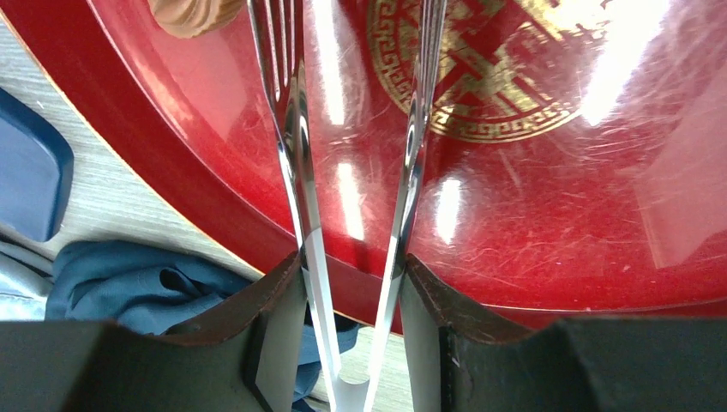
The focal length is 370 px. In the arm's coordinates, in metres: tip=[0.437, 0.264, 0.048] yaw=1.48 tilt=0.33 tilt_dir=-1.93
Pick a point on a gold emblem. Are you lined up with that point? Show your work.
Gold emblem: at (519, 43)
Spot straight below the gripper: (372, 206)
Offset right in the picture ≈ 0.041 m
Offset up in the picture ≈ 0.080 m
Picture right, in the arm's axes = (cos(yaw), sin(yaw)) = (cos(1.48), sin(1.48)) = (0.091, 0.996)
Picture up, in the arm's axes = (-sin(yaw), cos(yaw)) = (-0.996, 0.091)
Move = offset right · picture right + offset up · picture up = 0.041 · (0.091, 0.996) + 0.080 · (-0.996, 0.091) = (-0.076, 0.048) m
Goal = tip + move = (0.437, 0.264) + (-0.076, 0.048) = (0.361, 0.312) m
Length of the move = √((-0.076)² + 0.048²) = 0.090 m
Lined up (within 0.02 m)? 0.090 ≥ 0.02, so no
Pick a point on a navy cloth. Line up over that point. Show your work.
Navy cloth: at (147, 287)
Spot straight below the gripper: (372, 206)
Offset right in the picture ≈ -0.155 m
Offset up in the picture ≈ -0.104 m
Picture right, in the arm's axes = (cos(yaw), sin(yaw)) = (cos(1.48), sin(1.48)) = (0.091, 0.996)
Picture up, in the arm's axes = (-sin(yaw), cos(yaw)) = (-0.996, 0.091)
Move = offset right · picture right + offset up · picture up = -0.155 · (0.091, 0.996) + (-0.104) · (-0.996, 0.091) = (0.089, -0.164) m
Goal = tip + move = (0.437, 0.264) + (0.089, -0.164) = (0.526, 0.100) m
Length of the move = √(0.089² + (-0.164)²) = 0.187 m
Lined up to begin with (within 0.02 m)? 0.187 ≥ 0.02, so no
